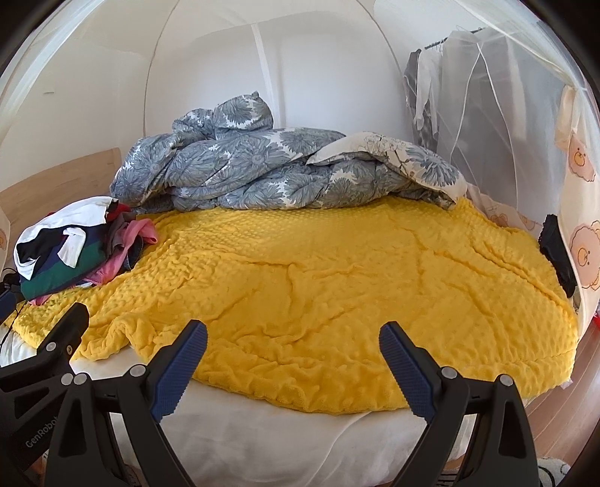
Distance of the spot at pixel column 330, row 299 from the lens?
Options: 5.7 in | 12.3 in
12.3 in
Which is farther out, the spot at pixel column 311, row 375 or the white sheet at column 263, row 442?
Options: the white sheet at column 263, row 442 | the spot at pixel column 311, row 375
the spot at pixel column 311, row 375
How much distance separates the camera from the spot at pixel column 270, row 264?
Options: 10.7 in | 15.9 in | 34.8 in | 23.5 in
15.9 in
Does the spot at pixel column 472, row 271 appear deeper in the image than the spot at pixel column 222, row 217?
Options: Yes | No
No
Would the spot at pixel column 266, row 323 be more than 23 in from the camera in this shot?
Options: No | Yes
No
What is the true 3D distance from the spot at pixel column 472, row 271 to the white sheet at column 263, row 442?
Options: 16.5 in | 35.7 in
16.5 in
what is distance of the spot at pixel column 197, row 427 to the camera
Options: 8.7 in | 6.1 in
6.1 in
